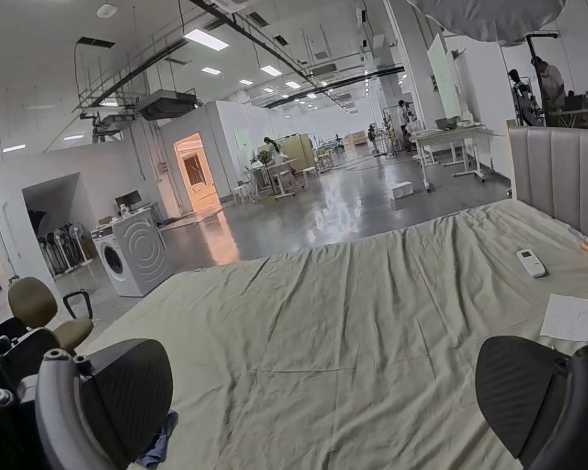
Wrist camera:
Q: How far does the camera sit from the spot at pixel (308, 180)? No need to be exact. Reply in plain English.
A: It's about 6.9 metres away.
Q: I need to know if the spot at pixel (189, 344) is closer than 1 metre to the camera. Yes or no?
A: yes
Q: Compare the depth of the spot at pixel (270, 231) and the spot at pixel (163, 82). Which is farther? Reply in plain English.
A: I think the spot at pixel (163, 82).
